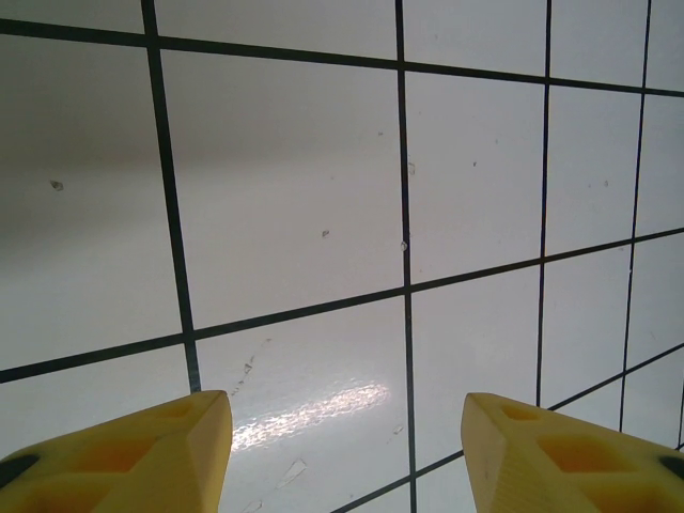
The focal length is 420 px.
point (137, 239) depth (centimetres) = 14.0
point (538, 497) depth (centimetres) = 6.0
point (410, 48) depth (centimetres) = 18.3
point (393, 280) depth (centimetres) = 19.5
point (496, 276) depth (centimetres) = 22.9
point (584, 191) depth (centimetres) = 25.8
